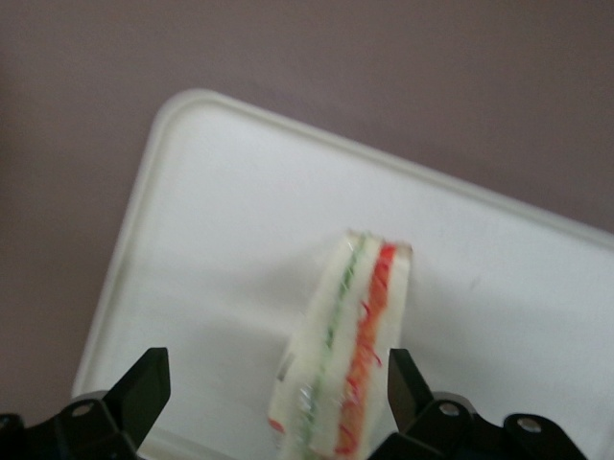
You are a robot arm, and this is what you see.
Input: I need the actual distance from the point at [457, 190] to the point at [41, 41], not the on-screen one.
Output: A string stretched from the point at [457, 190] to the point at [41, 41] would measure 12 inches.
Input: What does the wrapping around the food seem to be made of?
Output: It seems to be made of clear plastic.
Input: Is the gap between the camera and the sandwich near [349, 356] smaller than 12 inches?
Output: yes
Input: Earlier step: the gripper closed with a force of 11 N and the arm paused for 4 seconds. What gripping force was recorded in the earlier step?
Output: The recorded gripping force was 11 N.
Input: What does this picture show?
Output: It shows a gripper's view of a sandwich in clear wrapping on a white tray.
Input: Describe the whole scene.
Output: A wrapped sandwich with white bread and green and orange-red fillings lies on a white tray with rounded corners. The tray rests on a plain brownish-grey surface. Two black gripper fingers reach in from the bottom of the view, one on each side of the sandwich.
